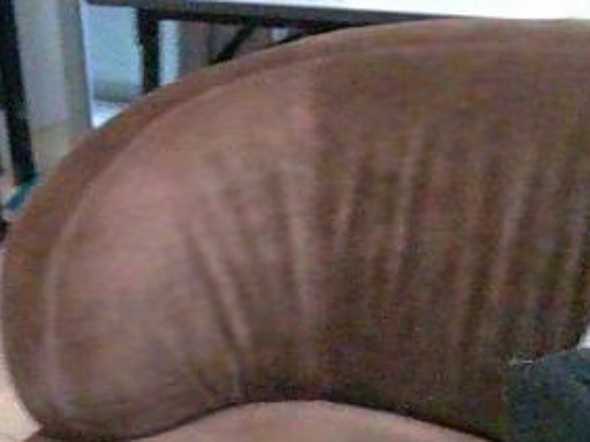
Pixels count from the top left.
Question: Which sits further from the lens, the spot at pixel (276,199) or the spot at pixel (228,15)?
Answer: The spot at pixel (228,15).

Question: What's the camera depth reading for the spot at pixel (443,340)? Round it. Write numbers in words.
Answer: Eighty-two centimetres.

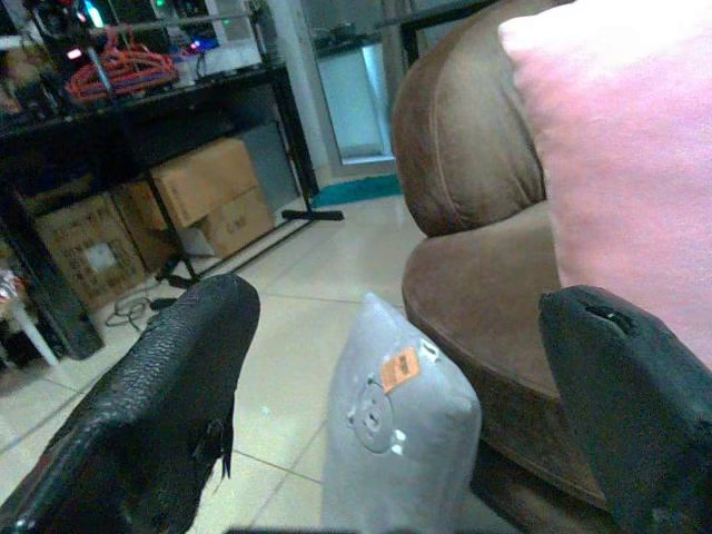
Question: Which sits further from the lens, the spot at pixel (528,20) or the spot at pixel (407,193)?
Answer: The spot at pixel (407,193).

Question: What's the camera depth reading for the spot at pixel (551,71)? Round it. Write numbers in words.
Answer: Thirty-five centimetres.

